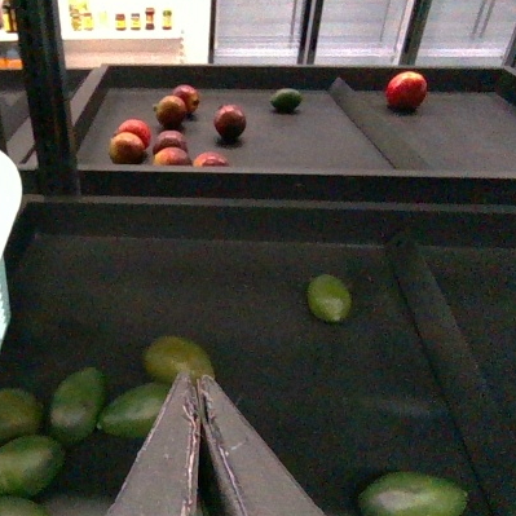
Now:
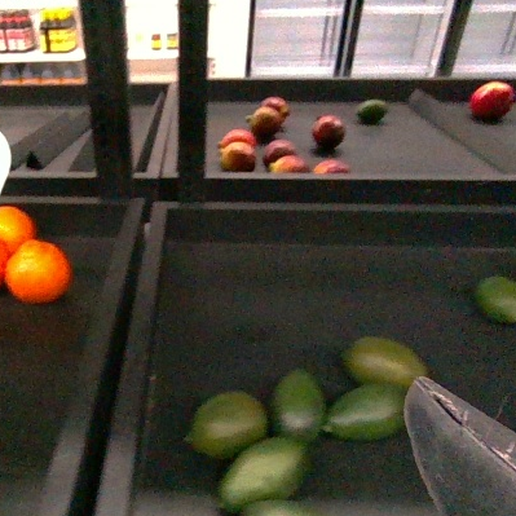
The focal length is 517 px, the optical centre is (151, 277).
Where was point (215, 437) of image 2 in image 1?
hidden
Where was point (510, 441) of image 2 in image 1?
on the gripper
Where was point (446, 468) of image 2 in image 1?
on the gripper
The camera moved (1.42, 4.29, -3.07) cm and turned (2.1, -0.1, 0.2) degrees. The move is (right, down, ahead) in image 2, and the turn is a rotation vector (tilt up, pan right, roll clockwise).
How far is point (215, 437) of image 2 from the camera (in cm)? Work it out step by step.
Match in image 1: hidden, so can't triangulate
Depth by eye ≈ 50.5 cm
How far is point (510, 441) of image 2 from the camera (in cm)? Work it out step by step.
Match in image 1: it moves with the camera, so can't triangulate
Depth by eye ≈ 8.0 cm
